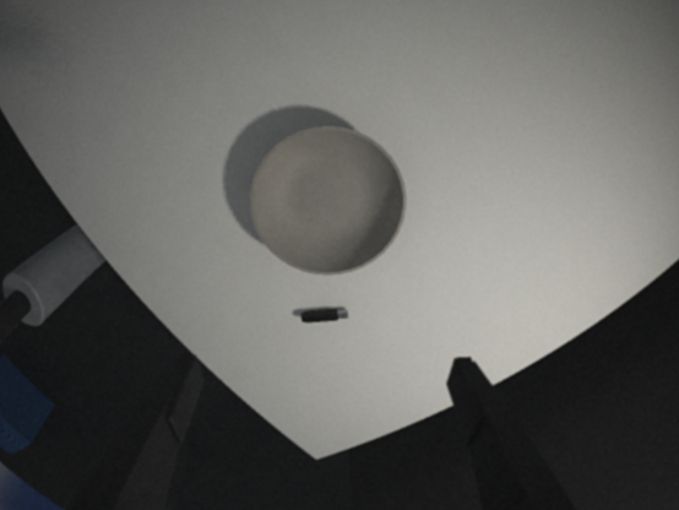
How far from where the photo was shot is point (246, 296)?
0.387 metres

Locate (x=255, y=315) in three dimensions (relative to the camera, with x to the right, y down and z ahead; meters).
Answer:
(-0.098, 0.071, 0.399)

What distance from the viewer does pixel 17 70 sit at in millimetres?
247

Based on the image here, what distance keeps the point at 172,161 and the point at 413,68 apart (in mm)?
251

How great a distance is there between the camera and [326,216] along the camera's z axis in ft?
1.139

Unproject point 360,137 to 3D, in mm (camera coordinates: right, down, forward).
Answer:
(19, -101, 291)

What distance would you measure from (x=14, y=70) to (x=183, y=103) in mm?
249

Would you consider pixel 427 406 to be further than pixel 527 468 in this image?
Yes

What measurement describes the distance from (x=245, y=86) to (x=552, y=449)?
65.8 cm

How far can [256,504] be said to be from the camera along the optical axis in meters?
1.895

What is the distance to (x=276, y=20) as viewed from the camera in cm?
26.7

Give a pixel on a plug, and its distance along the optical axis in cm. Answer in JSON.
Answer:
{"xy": [324, 315], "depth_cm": 38.7}

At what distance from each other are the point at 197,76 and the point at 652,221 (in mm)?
601

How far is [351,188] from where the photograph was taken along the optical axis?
0.336 m

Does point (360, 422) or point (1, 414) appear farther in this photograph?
point (1, 414)

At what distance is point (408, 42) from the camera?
0.281m

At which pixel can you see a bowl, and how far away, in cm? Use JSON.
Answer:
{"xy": [327, 200], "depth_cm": 34.0}

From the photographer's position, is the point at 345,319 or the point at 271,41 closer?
the point at 271,41

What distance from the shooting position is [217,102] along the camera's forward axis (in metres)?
0.297
